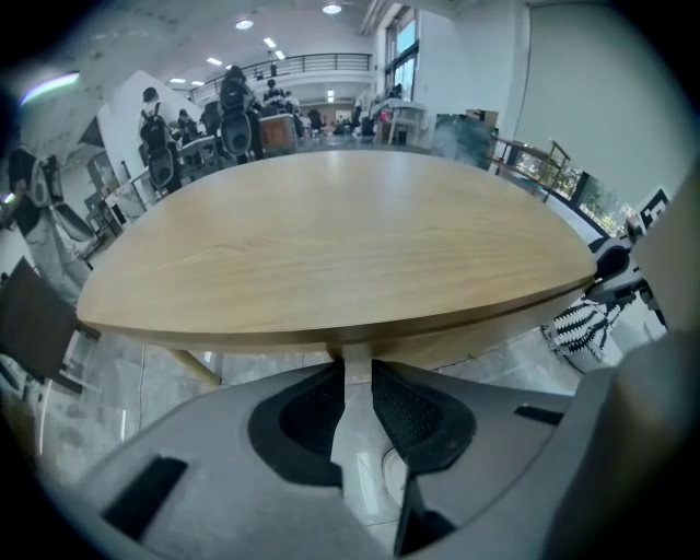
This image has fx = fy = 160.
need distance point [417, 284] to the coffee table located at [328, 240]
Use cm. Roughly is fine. 6 centimeters
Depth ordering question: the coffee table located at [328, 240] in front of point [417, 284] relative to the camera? nope
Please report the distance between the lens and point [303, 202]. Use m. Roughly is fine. 0.13 meters
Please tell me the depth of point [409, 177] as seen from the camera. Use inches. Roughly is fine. 8 inches
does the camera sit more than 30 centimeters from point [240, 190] nope
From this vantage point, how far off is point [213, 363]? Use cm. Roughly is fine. 42 centimeters
